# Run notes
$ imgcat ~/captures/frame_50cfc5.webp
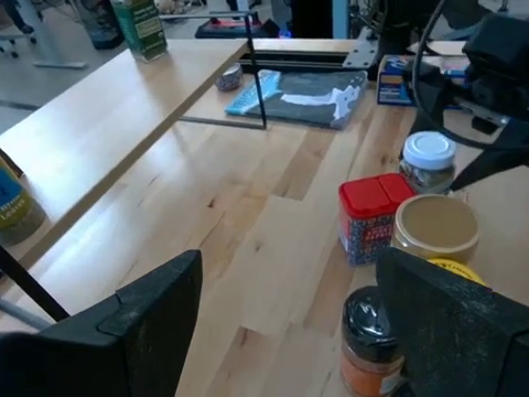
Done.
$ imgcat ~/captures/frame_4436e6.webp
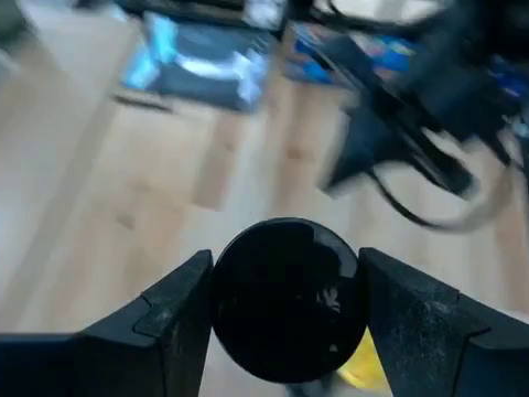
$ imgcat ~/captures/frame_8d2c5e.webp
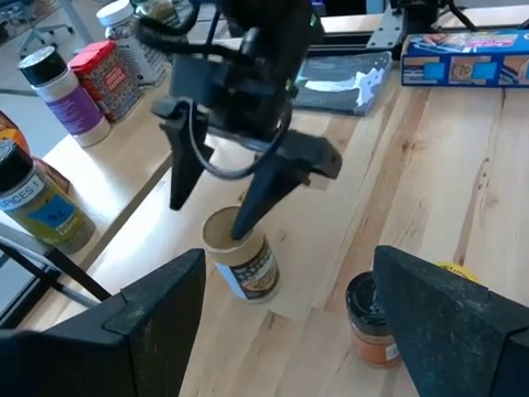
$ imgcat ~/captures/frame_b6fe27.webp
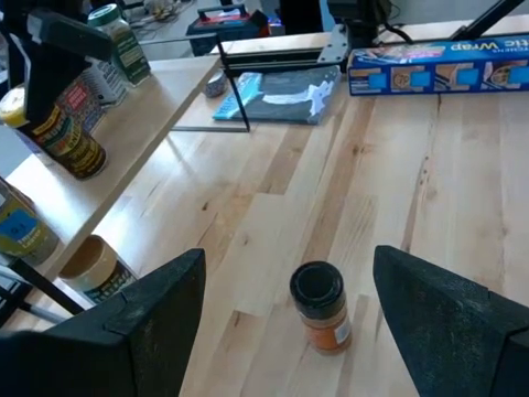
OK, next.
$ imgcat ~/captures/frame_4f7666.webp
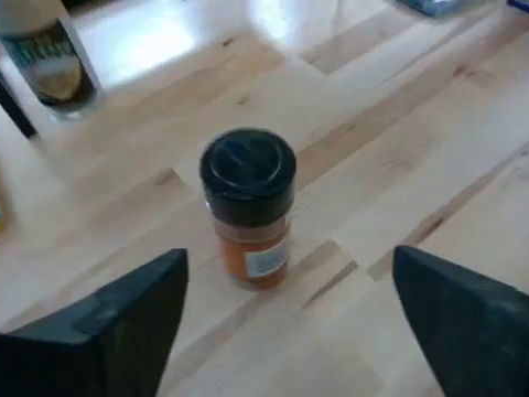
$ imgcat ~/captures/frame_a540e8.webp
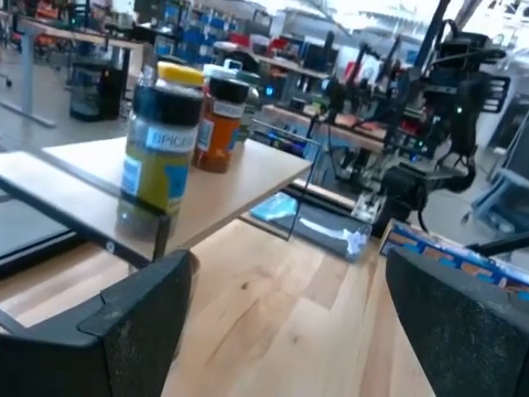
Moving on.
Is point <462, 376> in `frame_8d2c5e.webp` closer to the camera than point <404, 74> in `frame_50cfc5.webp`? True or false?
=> true
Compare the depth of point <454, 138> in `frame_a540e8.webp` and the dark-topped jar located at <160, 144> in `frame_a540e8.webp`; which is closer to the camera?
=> the dark-topped jar located at <160, 144> in `frame_a540e8.webp`
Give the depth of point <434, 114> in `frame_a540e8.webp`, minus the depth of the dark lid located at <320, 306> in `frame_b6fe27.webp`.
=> 35.5 cm
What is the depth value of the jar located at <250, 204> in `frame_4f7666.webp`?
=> roughly 16.4 cm
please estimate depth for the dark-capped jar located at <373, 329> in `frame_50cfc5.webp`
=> roughly 22.5 cm
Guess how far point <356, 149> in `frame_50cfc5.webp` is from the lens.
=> roughly 52.2 cm
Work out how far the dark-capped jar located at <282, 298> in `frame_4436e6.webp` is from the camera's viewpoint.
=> roughly 9.4 cm
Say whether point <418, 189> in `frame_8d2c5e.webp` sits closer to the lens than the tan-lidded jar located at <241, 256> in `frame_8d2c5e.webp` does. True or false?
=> false
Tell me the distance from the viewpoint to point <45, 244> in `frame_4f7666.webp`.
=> roughly 27.2 cm
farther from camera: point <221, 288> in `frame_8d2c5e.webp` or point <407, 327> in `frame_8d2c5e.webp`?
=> point <221, 288> in `frame_8d2c5e.webp`
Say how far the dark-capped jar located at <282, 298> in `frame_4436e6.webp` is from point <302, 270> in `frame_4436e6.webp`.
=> roughly 0.9 cm
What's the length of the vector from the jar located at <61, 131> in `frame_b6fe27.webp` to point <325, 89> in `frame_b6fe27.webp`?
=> roughly 45.5 cm
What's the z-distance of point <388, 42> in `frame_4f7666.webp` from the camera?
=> roughly 39.1 cm
